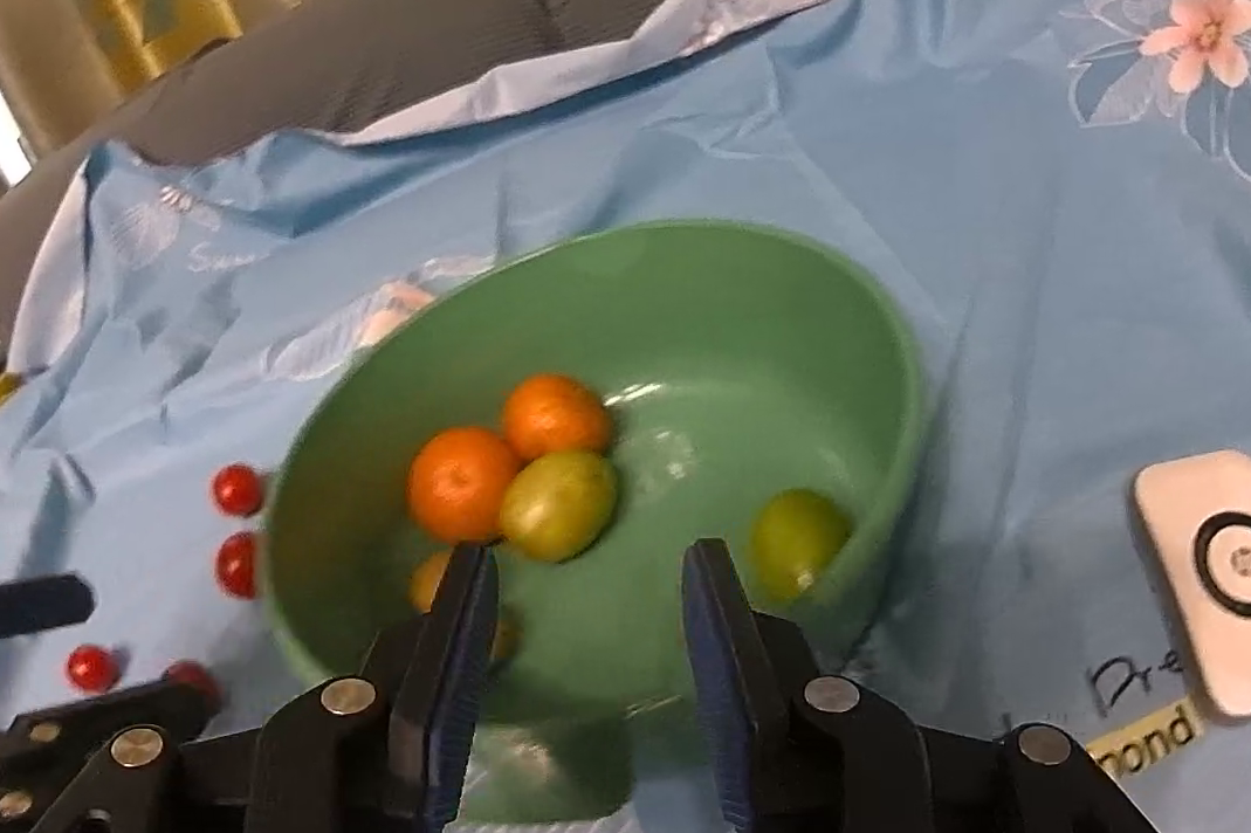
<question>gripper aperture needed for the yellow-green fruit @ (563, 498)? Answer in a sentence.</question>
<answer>Width-wise, the yellow-green fruit @ (563, 498) comes in at 0.035 m.</answer>
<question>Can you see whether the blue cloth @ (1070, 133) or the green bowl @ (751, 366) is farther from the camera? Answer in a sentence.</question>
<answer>Given the blue cloth @ (1070, 133) and the green bowl @ (751, 366), the farther one from the lens is the blue cloth.</answer>
